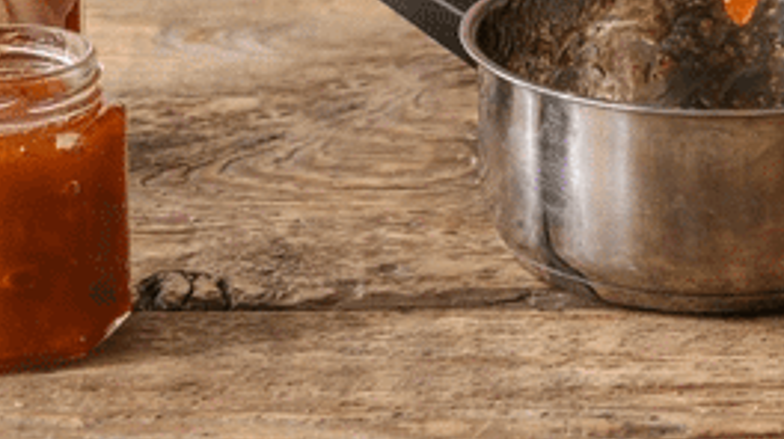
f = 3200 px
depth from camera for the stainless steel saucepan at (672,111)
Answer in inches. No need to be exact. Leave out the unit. 38
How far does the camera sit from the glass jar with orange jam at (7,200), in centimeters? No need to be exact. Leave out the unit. 98
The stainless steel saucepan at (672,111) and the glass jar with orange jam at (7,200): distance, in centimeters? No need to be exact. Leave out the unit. 21
